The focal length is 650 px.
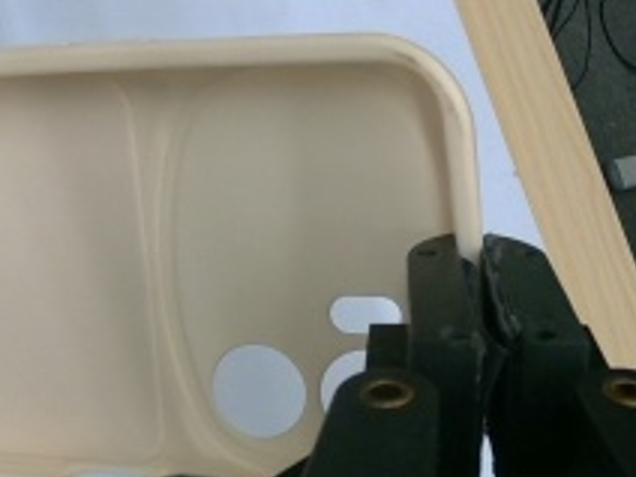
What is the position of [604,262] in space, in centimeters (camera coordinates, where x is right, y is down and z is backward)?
(18.6, 1.5, -40.2)

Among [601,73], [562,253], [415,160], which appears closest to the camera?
[415,160]

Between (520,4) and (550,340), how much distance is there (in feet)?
1.356

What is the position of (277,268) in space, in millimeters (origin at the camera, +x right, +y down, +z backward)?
(-8, 6, -134)

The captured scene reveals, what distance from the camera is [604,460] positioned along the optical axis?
0.060m

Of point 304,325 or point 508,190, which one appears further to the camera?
point 508,190

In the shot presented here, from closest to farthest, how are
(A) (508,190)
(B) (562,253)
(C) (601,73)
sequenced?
(A) (508,190), (B) (562,253), (C) (601,73)

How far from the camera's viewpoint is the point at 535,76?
42.0 cm

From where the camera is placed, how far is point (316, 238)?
0.433 feet

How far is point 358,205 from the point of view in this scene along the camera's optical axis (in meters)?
0.129

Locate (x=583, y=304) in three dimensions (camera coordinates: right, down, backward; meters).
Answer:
(0.165, 0.041, -0.385)

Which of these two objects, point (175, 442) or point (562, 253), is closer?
point (175, 442)

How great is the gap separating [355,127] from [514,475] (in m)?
0.070

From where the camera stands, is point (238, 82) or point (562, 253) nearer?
point (238, 82)

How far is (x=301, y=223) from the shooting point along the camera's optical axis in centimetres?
13.2

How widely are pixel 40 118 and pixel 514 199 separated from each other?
0.903 feet

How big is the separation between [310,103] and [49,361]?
0.257 feet

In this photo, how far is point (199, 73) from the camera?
127 millimetres

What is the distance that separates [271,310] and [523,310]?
0.066 metres

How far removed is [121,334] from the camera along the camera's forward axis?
14.2 cm

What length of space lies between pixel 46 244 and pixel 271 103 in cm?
5.6

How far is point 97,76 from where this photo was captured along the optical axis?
0.422 ft

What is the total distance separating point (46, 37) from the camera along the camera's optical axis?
276mm
